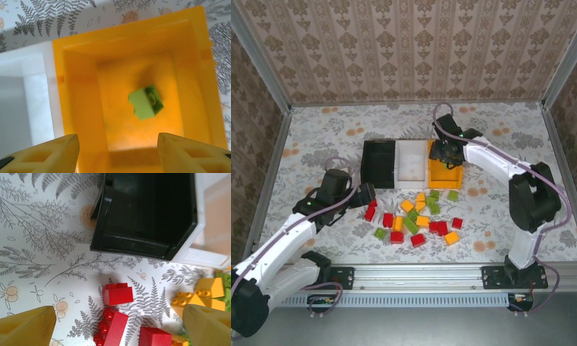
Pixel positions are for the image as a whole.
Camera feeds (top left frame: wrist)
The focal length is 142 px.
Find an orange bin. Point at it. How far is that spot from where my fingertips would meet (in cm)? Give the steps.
Where the fingertips would meet: at (118, 139), depth ~ 9.3 cm
Orange bin: at (81, 108), depth ~ 13.2 cm
Ahead = object depth - fingertip depth = 13.2 - 9.3 = 3.9 cm
Right of the fingertips ~ -3.4 cm
Down from the fingertips ~ -1.5 cm
Total distance = sqrt(ahead**2 + right**2 + down**2) = sqrt(3.9**2 + (-3.4)**2 + (-1.5)**2) = 5.4 cm
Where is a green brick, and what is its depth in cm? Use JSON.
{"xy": [145, 102], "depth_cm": 14.7}
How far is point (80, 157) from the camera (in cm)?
11.9
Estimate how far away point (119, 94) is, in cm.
18.4
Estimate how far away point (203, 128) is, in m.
0.112
